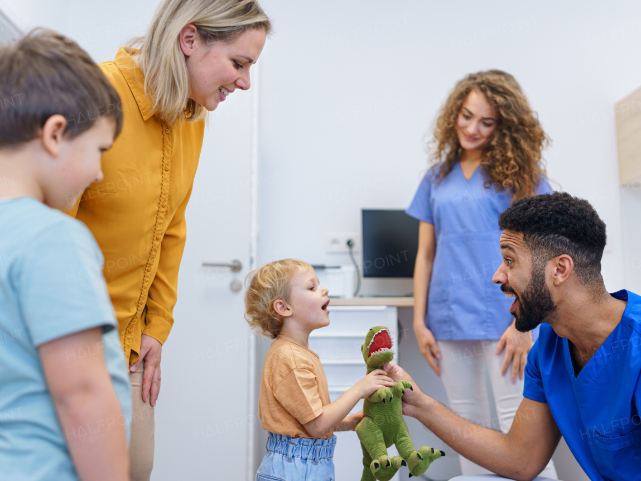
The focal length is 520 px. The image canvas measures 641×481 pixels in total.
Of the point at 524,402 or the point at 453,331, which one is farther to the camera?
the point at 453,331

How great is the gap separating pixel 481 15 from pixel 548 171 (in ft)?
3.02

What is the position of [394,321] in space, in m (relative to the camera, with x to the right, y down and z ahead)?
(0.31, 0.34, 2.17)

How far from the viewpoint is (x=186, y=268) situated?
2.29 metres

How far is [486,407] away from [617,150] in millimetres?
1689

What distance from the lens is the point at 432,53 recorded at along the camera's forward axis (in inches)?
109

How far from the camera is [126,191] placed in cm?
94

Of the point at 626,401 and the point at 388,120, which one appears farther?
the point at 388,120

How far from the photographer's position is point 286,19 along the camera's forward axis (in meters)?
2.75

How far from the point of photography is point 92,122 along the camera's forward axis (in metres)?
0.58

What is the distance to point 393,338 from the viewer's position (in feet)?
6.77

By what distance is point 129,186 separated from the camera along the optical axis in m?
0.94

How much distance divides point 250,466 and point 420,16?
2405mm

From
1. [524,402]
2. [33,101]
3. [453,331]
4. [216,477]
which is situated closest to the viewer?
[33,101]

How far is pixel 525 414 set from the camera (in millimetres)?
1199

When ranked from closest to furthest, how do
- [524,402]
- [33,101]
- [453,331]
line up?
1. [33,101]
2. [524,402]
3. [453,331]

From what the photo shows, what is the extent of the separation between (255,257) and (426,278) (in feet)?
2.68

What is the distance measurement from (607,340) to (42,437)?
0.99 meters

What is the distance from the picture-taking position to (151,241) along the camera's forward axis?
103 cm

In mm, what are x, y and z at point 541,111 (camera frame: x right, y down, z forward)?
(1172, -684, 2740)

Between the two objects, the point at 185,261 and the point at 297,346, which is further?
the point at 185,261

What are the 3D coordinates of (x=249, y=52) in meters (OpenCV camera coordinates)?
(-0.14, -0.38, 1.04)

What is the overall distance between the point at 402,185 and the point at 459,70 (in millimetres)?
702
